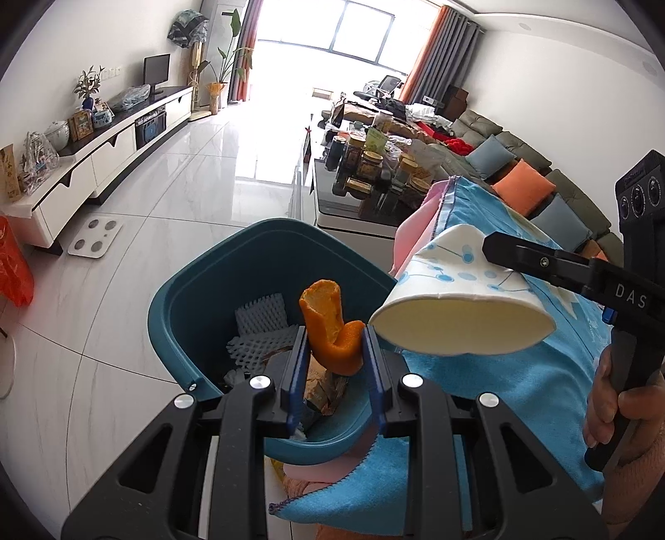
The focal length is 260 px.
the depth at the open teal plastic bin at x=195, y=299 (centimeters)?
19.4
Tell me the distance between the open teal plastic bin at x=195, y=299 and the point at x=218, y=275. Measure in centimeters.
3.2
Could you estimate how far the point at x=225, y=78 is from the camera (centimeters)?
199.9
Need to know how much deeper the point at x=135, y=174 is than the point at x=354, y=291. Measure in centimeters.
87.1
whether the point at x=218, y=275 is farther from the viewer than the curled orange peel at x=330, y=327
yes
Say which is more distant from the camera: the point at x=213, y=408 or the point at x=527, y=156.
point at x=527, y=156
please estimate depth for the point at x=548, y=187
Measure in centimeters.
117.4
